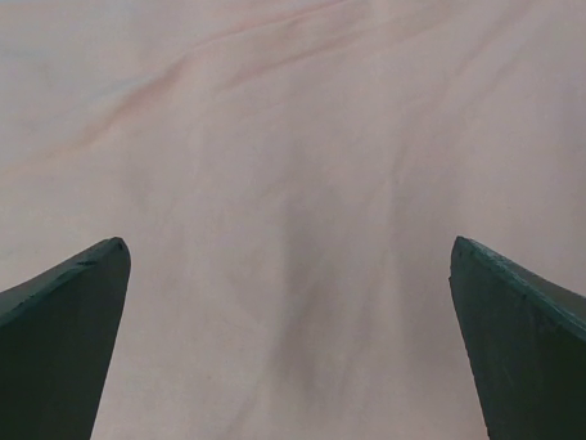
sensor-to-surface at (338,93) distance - 0.259 meters
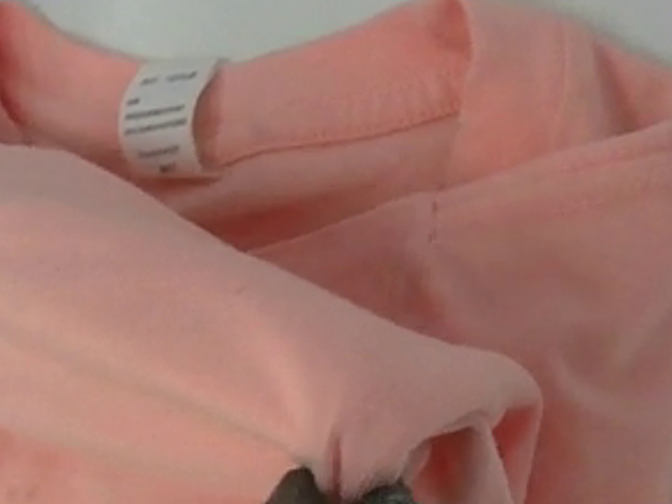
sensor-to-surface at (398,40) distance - 0.240 meters
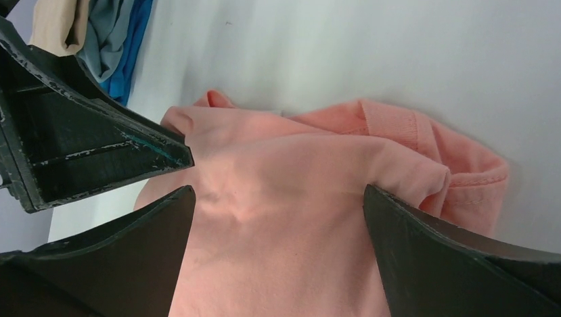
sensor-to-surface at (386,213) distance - 0.119 meters
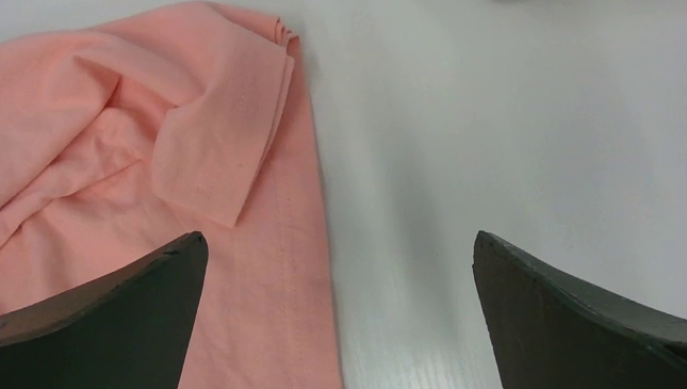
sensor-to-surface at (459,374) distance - 0.227 meters
